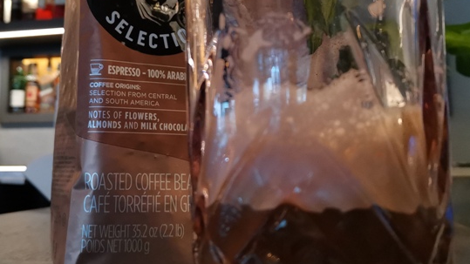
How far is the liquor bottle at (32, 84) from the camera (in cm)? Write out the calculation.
Endpoints: (33, 62), (32, 112)
Real size ≈ 30.8 cm
Apparent size = √((33 - 32)² + (112 - 62)²) = 50 px
Focal length ≈ 520 px
Distance = focal length · real size / apparent size = 520 · 30.8 / 50 = 320.3 cm
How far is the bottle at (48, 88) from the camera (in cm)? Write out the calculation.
Endpoints: (50, 57), (47, 112)
Real size ≈ 31.7 cm
Apparent size = √((50 - 47)² + (112 - 57)²) = 55 px
Distance = focal length · real size / apparent size = 520 · 31.7 / 55 = 299.7 cm
